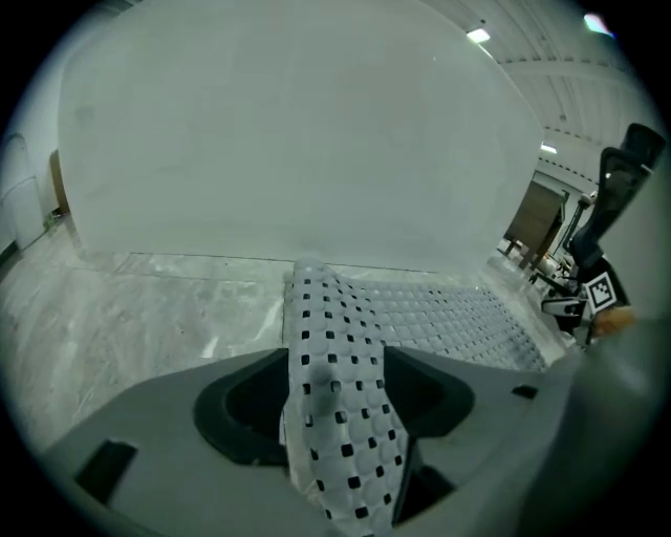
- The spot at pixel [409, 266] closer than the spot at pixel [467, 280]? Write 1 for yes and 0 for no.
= 1
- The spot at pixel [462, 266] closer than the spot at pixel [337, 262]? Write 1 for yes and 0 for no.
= 0
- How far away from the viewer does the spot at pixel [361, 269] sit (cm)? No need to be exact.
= 36
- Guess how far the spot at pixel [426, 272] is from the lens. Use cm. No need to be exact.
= 41
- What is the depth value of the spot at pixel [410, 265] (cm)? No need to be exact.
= 38
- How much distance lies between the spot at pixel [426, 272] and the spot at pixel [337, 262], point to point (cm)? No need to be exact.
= 26
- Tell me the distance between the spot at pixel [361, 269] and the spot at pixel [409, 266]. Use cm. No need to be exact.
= 13
